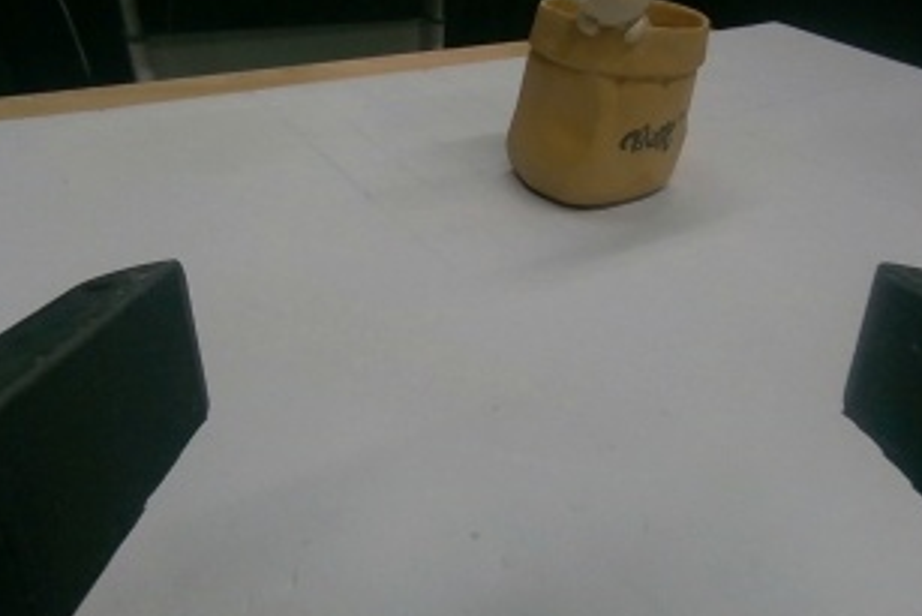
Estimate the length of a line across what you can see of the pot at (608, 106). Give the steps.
Physical size ≈ 7.5 cm
Edge pixels: (525, 65), (689, 105)
Size in pixels = √((689 − 525)² + (105 − 65)²) = 169 px
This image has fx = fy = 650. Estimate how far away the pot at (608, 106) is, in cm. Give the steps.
Distance = focal length × physical size ÷ size in pixels = 650 × 7.5 ÷ 169 = 28.8 cm
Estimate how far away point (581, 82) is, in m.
0.27
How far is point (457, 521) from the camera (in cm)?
16.0
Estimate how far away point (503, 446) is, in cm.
18.1
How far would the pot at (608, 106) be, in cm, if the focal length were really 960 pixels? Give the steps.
Distance = focal length × physical size ÷ size in pixels = 960 × 7.5 ÷ 169 = 42.6 cm
